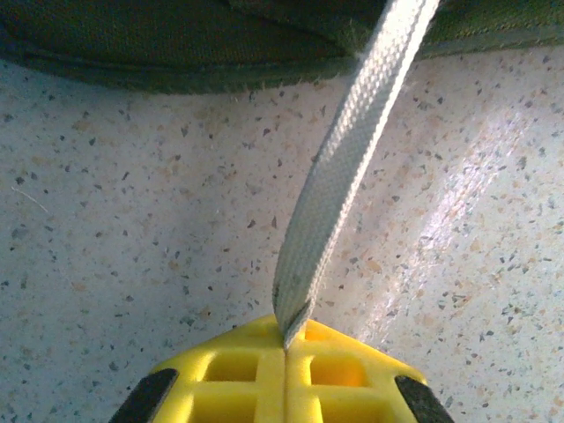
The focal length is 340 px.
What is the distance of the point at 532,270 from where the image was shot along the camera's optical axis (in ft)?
0.408

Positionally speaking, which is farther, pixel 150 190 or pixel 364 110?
pixel 150 190

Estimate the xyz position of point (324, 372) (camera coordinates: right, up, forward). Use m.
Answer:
(0.009, -0.034, 0.072)

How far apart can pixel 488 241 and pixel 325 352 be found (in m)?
0.085

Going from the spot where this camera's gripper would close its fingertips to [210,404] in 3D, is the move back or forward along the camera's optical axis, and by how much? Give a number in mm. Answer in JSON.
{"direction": "back", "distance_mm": 34}

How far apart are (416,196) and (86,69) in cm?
11.6

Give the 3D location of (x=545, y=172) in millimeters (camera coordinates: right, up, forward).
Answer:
(95, 14, 122)

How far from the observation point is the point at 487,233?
122 mm

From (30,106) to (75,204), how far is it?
3.4cm

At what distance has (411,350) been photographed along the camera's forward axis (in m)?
0.123

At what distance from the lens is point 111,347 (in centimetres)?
11.5

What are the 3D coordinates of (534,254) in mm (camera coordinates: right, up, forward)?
(92, -16, 124)

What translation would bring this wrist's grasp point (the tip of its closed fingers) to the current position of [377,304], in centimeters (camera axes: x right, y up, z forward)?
(3.3, 0.1, 2.8)

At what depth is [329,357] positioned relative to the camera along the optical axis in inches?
2.78

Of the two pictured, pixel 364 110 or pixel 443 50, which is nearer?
pixel 364 110

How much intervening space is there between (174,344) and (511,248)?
0.124 meters

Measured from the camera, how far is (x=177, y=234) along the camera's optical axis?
11.4cm

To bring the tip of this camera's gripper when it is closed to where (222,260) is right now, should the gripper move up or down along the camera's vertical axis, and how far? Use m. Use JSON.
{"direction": "up", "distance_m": 0.018}

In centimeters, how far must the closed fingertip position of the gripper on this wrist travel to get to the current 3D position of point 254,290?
2.7

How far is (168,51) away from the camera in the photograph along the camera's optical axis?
104mm

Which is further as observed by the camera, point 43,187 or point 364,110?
point 43,187

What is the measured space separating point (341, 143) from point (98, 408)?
0.121 meters

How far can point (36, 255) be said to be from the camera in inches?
4.38

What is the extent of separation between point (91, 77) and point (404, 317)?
133 millimetres

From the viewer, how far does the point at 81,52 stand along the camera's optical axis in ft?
0.335
